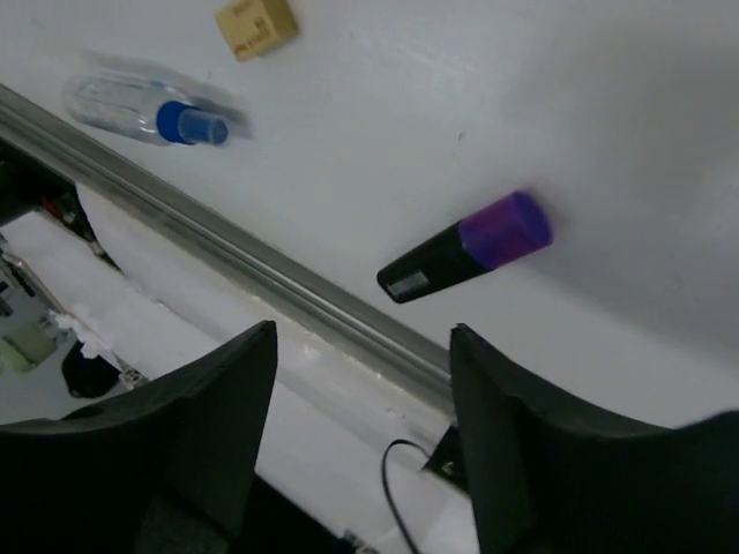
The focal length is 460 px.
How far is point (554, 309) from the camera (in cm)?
21.3
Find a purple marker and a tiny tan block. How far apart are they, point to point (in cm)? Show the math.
Purple marker: at (509, 230), depth ~ 18.1 cm
Tiny tan block: at (255, 25), depth ~ 19.1 cm
Difference across the image ~ 13.6 cm
Depth difference = 19.1 - 18.1 = 1.0 cm
Straight-line distance = sqrt(difference across the image**2 + depth difference**2) = sqrt(13.6**2 + 1.0**2) = 13.6 cm
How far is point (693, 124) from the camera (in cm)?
13.7
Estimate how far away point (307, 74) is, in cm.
20.6
